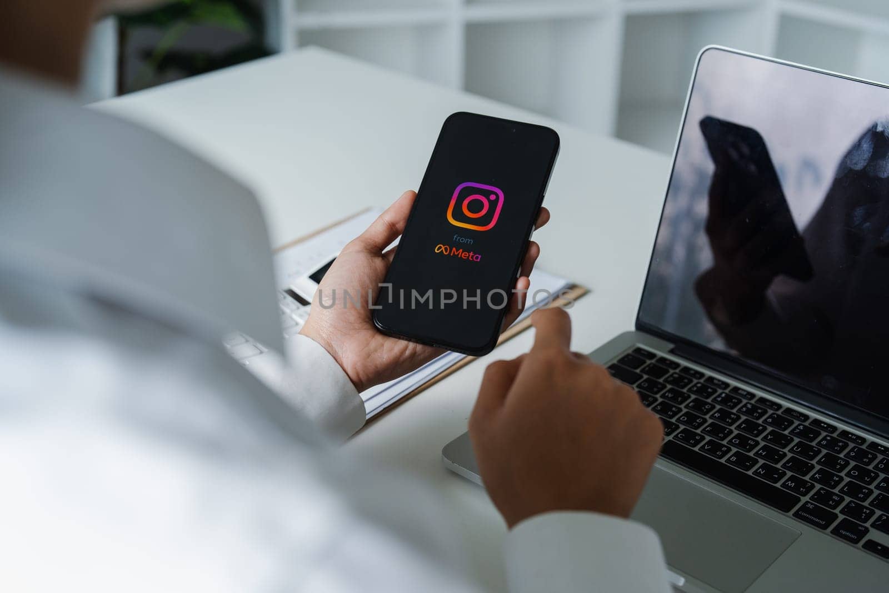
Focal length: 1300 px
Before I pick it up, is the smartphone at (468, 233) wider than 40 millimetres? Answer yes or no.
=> Yes.
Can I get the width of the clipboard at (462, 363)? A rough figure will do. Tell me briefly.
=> 207 millimetres, roughly.
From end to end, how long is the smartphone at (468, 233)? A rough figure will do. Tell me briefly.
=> Roughly 150 millimetres at its longest.
